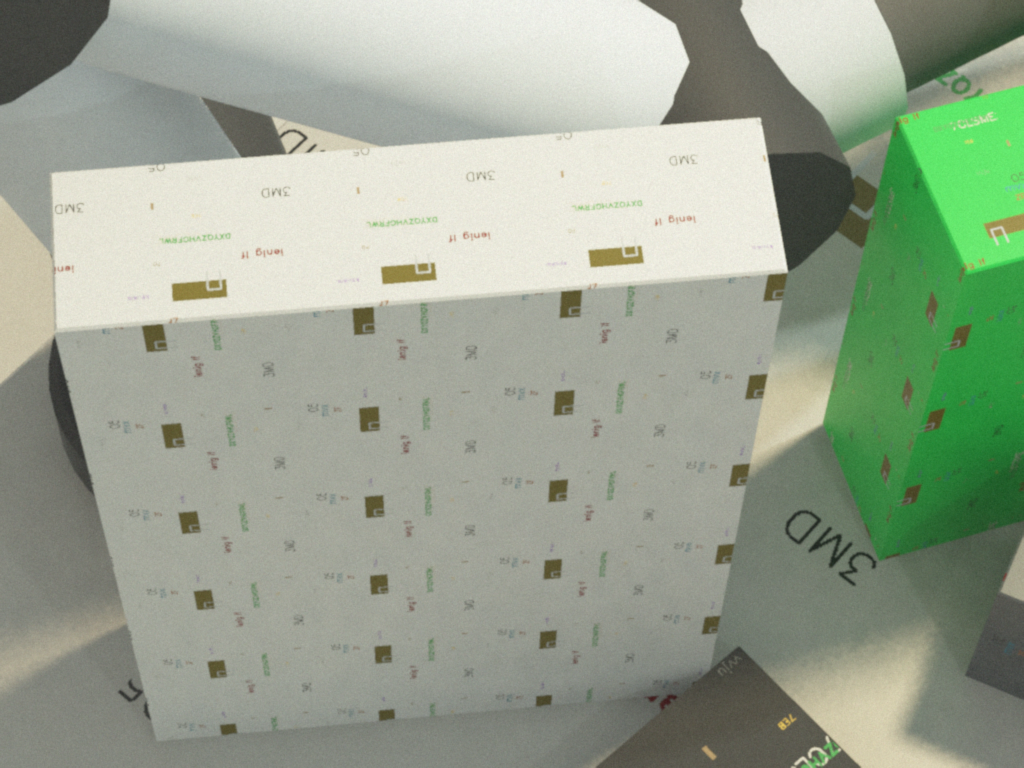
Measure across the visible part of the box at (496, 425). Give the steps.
True size ≈ 19.5 cm
Edge pixels: (86, 458), (761, 405)
Size in the image = √((761 - 86)² + (458 - 405)²) = 677 px
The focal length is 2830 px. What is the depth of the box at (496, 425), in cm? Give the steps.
Distance = focal length · true size / size in the image = 2830 · 19.5 / 677 = 81.5 cm
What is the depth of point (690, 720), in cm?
98.3
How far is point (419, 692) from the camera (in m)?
0.985
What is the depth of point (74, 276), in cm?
75.4
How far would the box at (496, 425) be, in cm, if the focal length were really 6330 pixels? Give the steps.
Distance = focal length · true size / size in the image = 6330 · 19.5 / 677 = 182.3 cm
